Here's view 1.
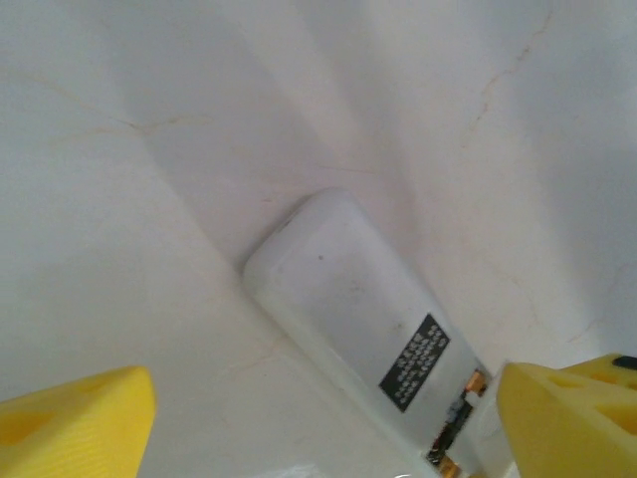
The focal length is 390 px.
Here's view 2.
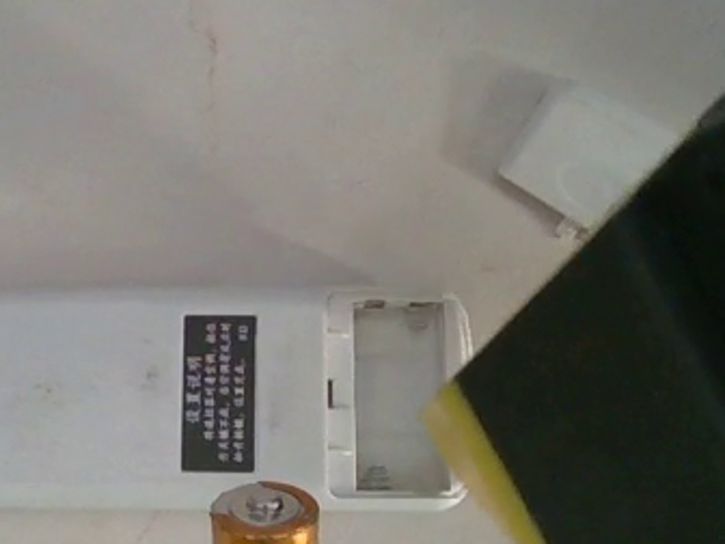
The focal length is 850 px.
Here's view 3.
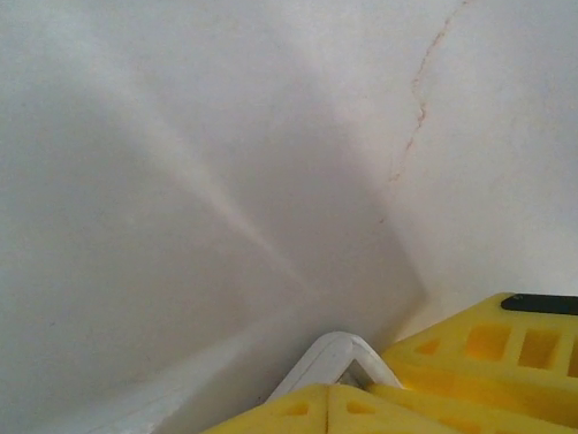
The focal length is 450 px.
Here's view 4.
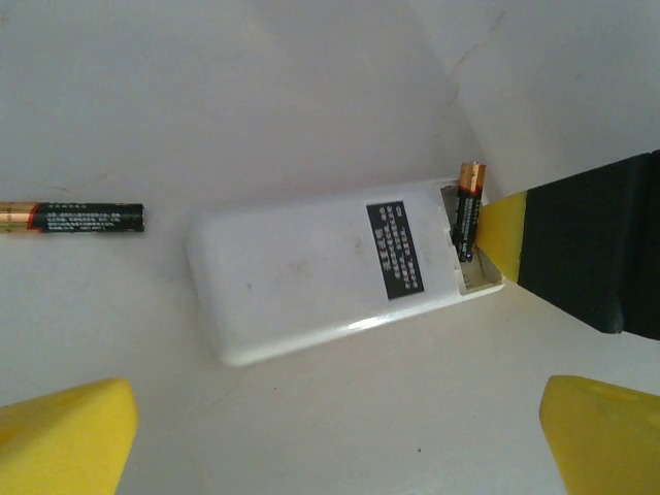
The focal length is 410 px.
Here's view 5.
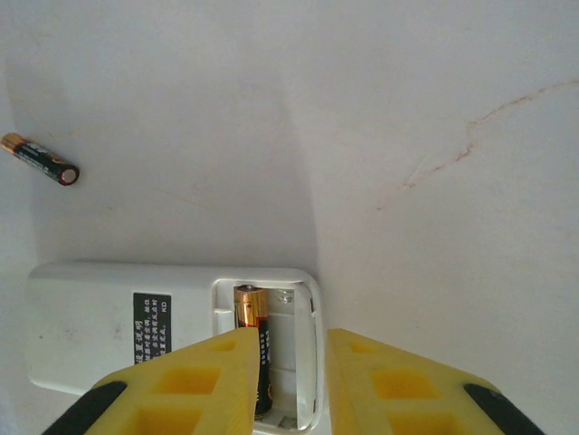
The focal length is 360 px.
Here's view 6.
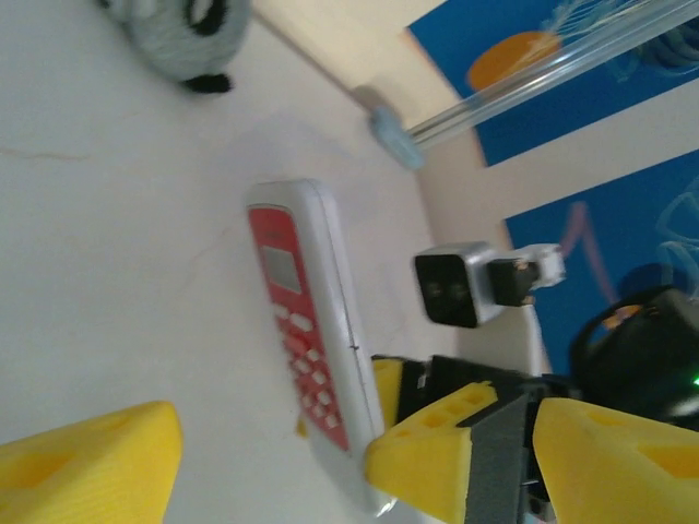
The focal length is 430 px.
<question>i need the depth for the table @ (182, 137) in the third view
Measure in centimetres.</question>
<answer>About 9.8 centimeters.</answer>
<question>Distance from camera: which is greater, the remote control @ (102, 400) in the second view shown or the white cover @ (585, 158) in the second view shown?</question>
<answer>The white cover is the more distant one.</answer>
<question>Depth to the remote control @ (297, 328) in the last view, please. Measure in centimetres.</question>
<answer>Roughly 16.6 centimeters.</answer>
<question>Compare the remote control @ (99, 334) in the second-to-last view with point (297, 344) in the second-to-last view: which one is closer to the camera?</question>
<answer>The nearer one is point (297, 344) in the second-to-last view.</answer>
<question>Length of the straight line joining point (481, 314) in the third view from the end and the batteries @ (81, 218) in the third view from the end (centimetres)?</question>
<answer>They're about 16.6 centimeters apart.</answer>
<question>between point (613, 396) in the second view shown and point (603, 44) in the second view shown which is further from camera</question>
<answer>The more distant is point (603, 44) in the second view shown.</answer>
